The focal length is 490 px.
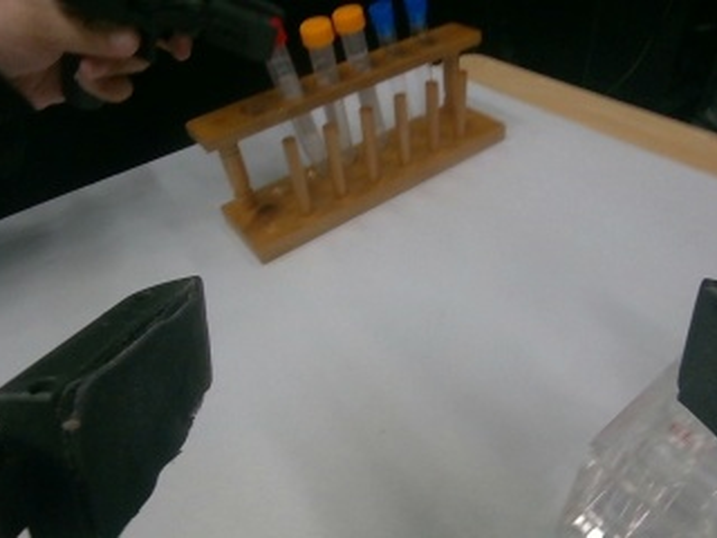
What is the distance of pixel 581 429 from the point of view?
226mm

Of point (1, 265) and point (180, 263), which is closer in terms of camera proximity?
point (180, 263)

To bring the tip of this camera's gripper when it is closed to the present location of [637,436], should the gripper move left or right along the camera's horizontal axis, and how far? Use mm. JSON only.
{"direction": "right", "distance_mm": 73}

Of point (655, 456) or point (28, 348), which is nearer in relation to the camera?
point (655, 456)

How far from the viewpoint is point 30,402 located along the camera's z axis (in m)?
0.057

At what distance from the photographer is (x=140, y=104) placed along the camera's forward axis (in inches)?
19.38

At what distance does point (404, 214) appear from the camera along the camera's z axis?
0.365 m

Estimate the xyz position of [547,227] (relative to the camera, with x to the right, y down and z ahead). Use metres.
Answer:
(0.133, -0.029, 0.332)

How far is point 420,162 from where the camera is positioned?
38.4cm

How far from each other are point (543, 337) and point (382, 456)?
11.1cm

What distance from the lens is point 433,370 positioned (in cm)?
26.2

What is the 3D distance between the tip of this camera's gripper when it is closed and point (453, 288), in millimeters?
197

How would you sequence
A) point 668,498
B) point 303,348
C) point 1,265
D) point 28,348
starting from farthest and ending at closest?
point 1,265 > point 28,348 > point 303,348 > point 668,498

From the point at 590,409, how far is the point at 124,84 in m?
0.341

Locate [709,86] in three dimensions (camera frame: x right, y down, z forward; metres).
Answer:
(1.023, -0.533, 1.338)

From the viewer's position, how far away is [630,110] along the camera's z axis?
46.7 cm

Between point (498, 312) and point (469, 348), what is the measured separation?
0.032 m

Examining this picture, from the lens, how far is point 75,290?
35.3 cm

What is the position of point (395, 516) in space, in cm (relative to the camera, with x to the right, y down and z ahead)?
(1.6, 10.8, 21.1)

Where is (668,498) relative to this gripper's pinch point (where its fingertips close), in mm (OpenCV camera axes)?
(75, 62, 26)

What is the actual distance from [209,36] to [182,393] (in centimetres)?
26.7

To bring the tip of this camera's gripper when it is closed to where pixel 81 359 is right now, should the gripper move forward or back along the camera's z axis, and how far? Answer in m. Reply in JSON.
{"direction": "back", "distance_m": 0.047}

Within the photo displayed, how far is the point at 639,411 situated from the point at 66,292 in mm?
357

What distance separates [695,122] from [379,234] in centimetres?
163.6

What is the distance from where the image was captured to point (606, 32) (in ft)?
4.223

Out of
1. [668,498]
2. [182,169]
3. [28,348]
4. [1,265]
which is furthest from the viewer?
[182,169]
